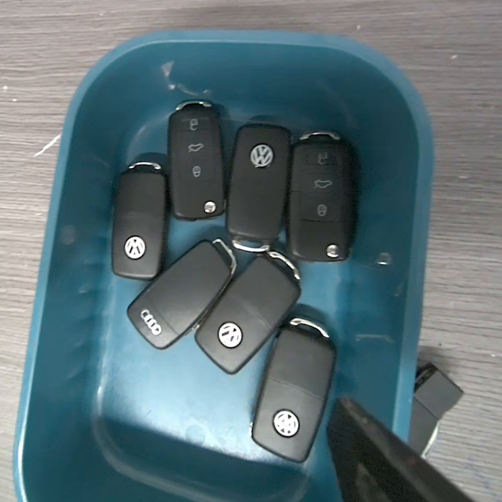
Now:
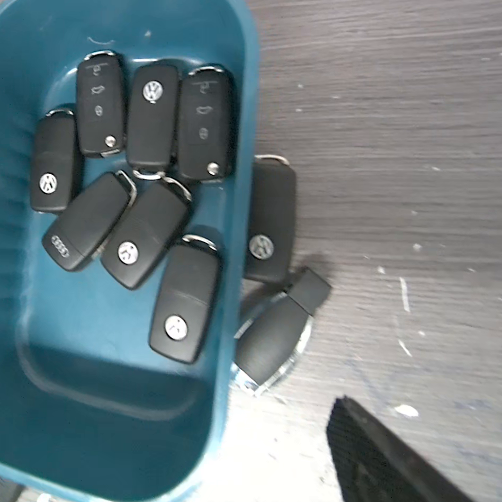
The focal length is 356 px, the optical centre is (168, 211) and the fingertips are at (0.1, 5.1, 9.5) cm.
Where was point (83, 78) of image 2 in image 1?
[177, 131]
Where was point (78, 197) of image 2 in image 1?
[171, 267]
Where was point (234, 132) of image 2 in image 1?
[355, 210]
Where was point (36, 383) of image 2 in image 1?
[111, 462]
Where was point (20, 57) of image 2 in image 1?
[115, 108]
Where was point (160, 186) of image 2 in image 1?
[265, 261]
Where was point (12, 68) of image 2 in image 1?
[107, 118]
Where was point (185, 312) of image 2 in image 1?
[297, 407]
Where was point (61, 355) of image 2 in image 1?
[140, 434]
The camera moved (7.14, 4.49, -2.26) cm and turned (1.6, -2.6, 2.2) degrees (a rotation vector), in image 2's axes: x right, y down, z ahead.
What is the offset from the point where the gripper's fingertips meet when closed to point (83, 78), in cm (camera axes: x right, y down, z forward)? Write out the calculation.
Match in image 1: (177, 131)
Lens distortion: small
Corrected for the turn = (177, 131) rotated by (-1.6, 2.6, -2.2) degrees = (190, 141)
Parallax in x = 190 - 83 = 107 px
Pixels from centre = 190 - 168 = 22 px
Depth = (focal length * move right - pixels from centre * move ahead) / parallax = (356 * 7.14 - 22 * (-2.26)) / 107 = (2541.84 - (-49.72)) / 107 = 2591.56 / 107 = 24.2 cm
Right of the camera ≈ -5.8 cm
Down from the camera ≈ -8.4 cm
From the fingertips = (right, down, depth) - fingertips = (-5.8, -8.4, 24.2) - (0.1, 5.1, 9.5) = (-5.9, -13.5, 14.7) cm
Between the fingers? no
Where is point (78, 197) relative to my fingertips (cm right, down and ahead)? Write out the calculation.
Match in image 1: (171, 267)
Lens distortion: small
Corrected for the turn = (171, 267) rotated by (-1.6, 2.6, -2.2) degrees = (190, 277)
Parallax in x = 190 - 78 = 112 px
Pixels from centre = 190 - 168 = 22 px
Depth = (focal length * move right - pixels from centre * move ahead) / parallax = (356 * 7.14 - 22 * (-2.26)) / 112 = (2541.84 - (-49.72)) / 112 = 2591.56 / 112 = 23.1 cm
Right of the camera = (x - centre x) * depth / focal length = (78 - 168) * 23.1 / 356 = -5.8 cm
Down from the camera = (y - centre y) * depth / focal length = (197 - 211) * 23.1 / 356 = -0.9 cm
From the fingertips = (right, down, depth) - fingertips = (-5.8, -0.9, 23.1) - (0.1, 5.1, 9.5) = (-5.9, -6.0, 13.6) cm
Between the fingers? no
